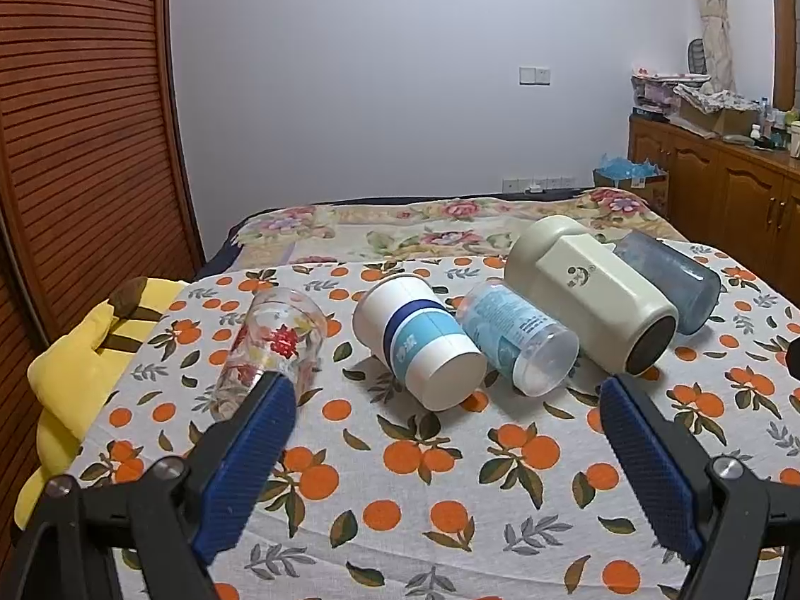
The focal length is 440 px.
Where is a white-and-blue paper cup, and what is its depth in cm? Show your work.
Location: (403, 325)
Opposite edges: (370, 289), (472, 392)
Apparent size = √((472 - 370)² + (392 - 289)²) = 145 px
Real size ≈ 10.1 cm
Depth = focal length · real size / apparent size = 440 · 10.1 / 145 = 30.6 cm
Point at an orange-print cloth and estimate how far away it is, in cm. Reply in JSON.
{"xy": [478, 548], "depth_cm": 18.8}
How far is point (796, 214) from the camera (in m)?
1.162
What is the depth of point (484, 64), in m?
2.034
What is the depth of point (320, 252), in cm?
112.3
